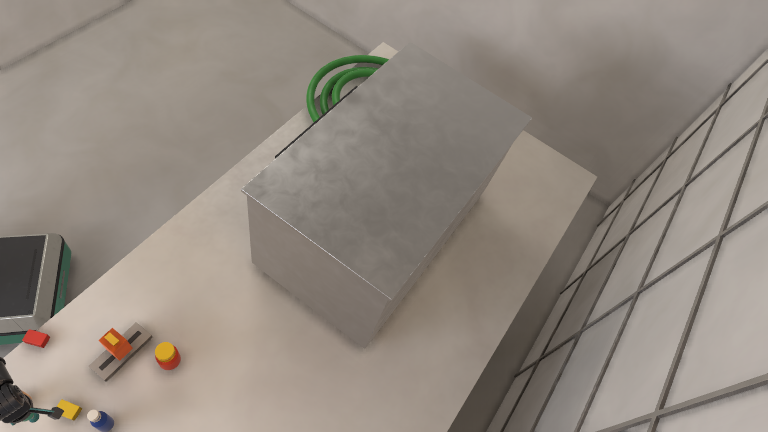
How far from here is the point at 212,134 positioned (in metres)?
3.19

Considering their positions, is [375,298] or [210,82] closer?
[375,298]

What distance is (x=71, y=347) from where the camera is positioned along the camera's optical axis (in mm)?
1635

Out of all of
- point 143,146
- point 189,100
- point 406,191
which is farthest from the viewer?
point 189,100

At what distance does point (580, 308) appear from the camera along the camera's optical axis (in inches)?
95.40

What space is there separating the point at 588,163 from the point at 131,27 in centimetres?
313.3

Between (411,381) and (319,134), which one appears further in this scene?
(411,381)

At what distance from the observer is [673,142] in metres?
2.84

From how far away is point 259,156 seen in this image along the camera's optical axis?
2135 mm

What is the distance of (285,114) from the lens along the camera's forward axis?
3.38 metres

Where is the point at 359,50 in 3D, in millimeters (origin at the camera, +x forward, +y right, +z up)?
(3810, -177, 1197)

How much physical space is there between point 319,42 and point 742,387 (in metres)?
3.41

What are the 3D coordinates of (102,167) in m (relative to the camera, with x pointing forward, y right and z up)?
(2.942, -1.573, 0.271)

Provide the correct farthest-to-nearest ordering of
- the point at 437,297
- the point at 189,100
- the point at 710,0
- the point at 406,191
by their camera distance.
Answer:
the point at 189,100 → the point at 710,0 → the point at 437,297 → the point at 406,191

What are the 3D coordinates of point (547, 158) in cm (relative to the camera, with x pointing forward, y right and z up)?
(241.3, 74.9, 26.3)

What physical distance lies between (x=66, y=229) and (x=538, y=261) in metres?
2.34

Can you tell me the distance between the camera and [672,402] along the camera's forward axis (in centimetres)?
115.6

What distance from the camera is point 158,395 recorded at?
1608 mm

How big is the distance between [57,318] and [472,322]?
4.538 feet

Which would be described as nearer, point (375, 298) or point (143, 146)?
point (375, 298)

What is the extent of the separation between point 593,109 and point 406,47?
1.63 metres

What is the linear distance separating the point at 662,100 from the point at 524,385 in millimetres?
1658

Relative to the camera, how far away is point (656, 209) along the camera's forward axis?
227.6cm
